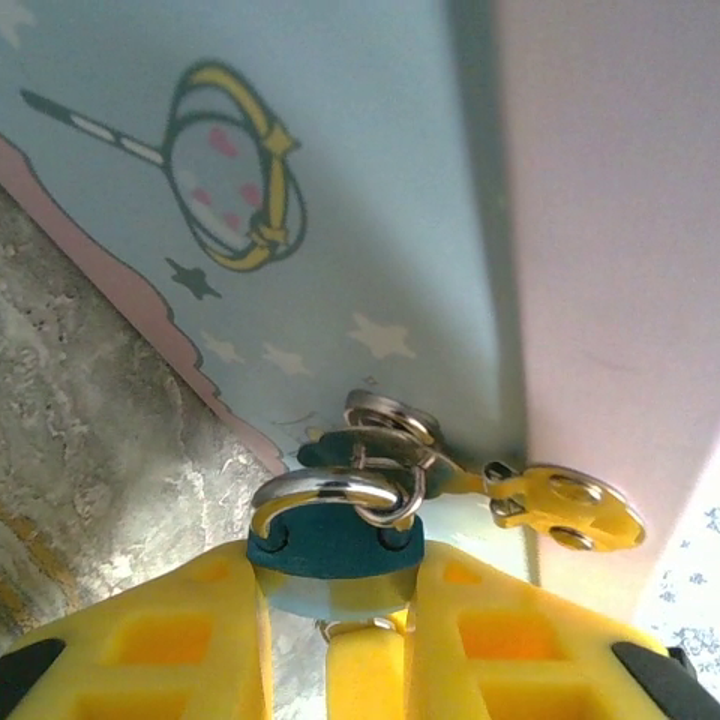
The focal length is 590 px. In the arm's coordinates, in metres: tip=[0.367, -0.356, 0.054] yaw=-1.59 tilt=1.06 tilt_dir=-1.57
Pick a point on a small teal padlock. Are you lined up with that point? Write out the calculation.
Small teal padlock: pixel (338, 543)
Where the gripper would land if lowered straight down: (174, 513)
Error right in the image: about -0.004 m
Error up in the image: about 0.013 m, after correcting for the viewing angle (in raw pixels, the point is below the landing spot)
Image right, in the arm's axes = (cos(yaw), sin(yaw)) = (cos(-1.59), sin(-1.59)) = (-0.019, -1.000)
Image up, in the arm's axes = (-sin(yaw), cos(yaw)) = (1.000, -0.019)
Move = error right * image right + error up * image up = -0.004 * (-0.019, -1.000) + 0.013 * (1.000, -0.019) = (0.013, 0.004) m
New position = tip + move = (0.367, -0.356) + (0.013, 0.004) = (0.380, -0.352) m
Distance to move = sqrt(0.013^2 + 0.004^2) = 0.014 m
Lined up (within 0.02 m)? 0.014 < 0.02, so yes
